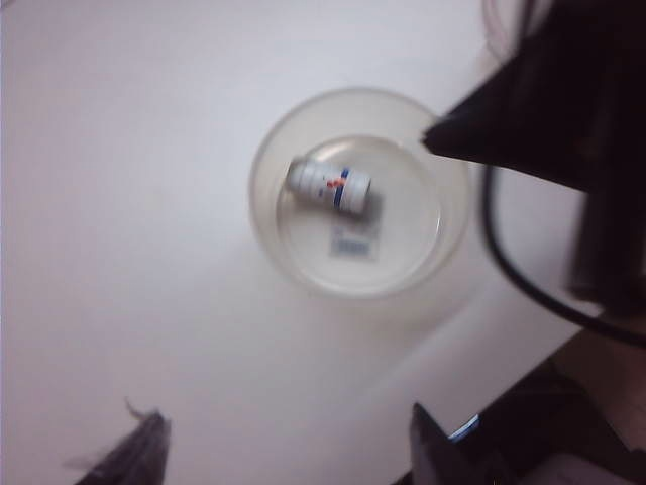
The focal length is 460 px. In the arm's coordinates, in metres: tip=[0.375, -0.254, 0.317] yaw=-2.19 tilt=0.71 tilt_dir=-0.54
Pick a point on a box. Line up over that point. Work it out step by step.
Box: pixel (358, 191)
Spot straight below the gripper: (341, 360)
Gap right in the picture ≈ 0.012 m
Gap up in the picture ≈ 0.128 m
Picture right, in the arm's axes = (cos(yaw), sin(yaw)) = (cos(-2.19), sin(-2.19)) = (-0.580, -0.814)
Picture up, in the arm's axes = (-sin(yaw), cos(yaw)) = (0.814, -0.580)
Move = gap right × picture right + gap up × picture up = 0.012 × (-0.580, -0.814) + 0.128 × (0.814, -0.580) = (0.097, -0.084) m
New position = tip + move = (0.375, -0.254) + (0.097, -0.084) = (0.472, -0.338) m
Distance to move = √(0.097² + (-0.084)²) = 0.128 m
Already lined up (within 0.02 m)? 0.128 ≥ 0.02, so no
